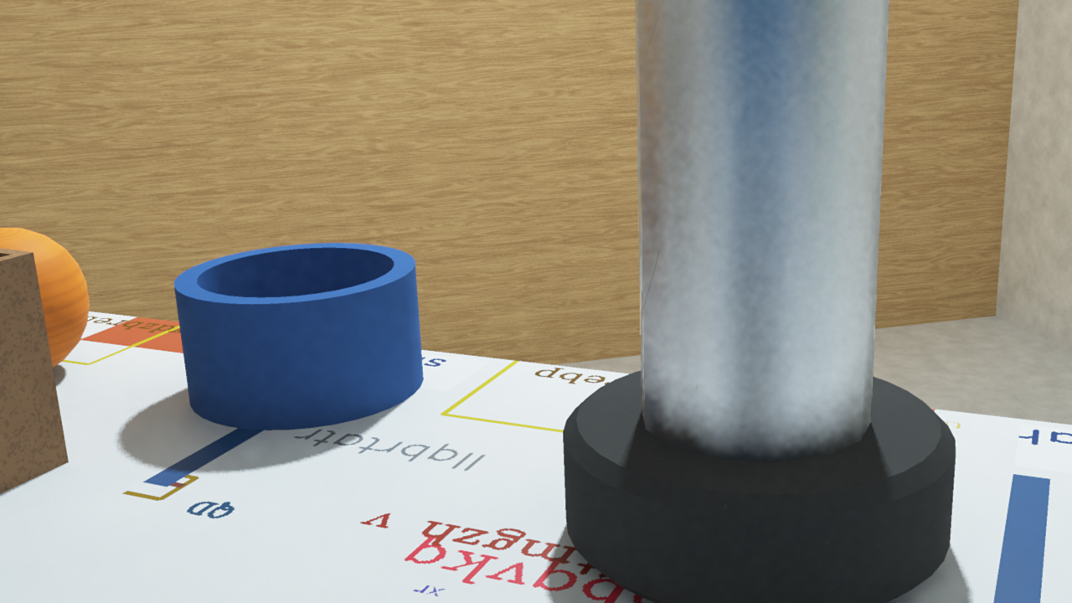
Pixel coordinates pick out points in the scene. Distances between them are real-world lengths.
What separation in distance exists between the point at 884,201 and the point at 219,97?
75.71 inches

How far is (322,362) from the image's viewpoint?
1.356 ft

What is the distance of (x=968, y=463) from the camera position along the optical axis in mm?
367

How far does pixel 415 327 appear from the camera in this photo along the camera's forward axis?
448mm

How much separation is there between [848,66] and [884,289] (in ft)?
11.051

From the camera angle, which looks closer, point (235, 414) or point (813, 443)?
point (813, 443)

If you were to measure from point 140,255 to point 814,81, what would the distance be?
2942 mm

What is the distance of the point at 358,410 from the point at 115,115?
106.57 inches

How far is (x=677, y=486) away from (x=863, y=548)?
4.7cm

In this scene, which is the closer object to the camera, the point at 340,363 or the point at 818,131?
the point at 818,131

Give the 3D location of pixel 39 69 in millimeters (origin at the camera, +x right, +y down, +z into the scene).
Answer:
(-1223, -571, 2825)

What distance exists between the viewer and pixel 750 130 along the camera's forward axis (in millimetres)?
269

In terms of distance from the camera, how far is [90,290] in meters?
2.990

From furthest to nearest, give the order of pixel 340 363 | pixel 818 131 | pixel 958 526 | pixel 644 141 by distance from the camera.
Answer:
pixel 340 363 → pixel 958 526 → pixel 644 141 → pixel 818 131

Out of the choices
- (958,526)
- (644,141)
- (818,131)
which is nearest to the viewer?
(818,131)

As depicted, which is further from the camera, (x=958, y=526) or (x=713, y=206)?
(x=958, y=526)

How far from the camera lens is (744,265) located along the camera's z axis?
10.96 inches

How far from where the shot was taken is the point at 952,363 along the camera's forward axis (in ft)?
10.478

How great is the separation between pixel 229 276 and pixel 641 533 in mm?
247

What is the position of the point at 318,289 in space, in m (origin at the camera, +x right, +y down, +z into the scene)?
(-0.093, -0.005, 0.490)

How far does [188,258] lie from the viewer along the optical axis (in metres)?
3.022

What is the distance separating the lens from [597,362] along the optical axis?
3329 millimetres

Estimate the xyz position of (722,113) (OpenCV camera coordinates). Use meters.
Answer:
(0.044, -0.044, 0.269)
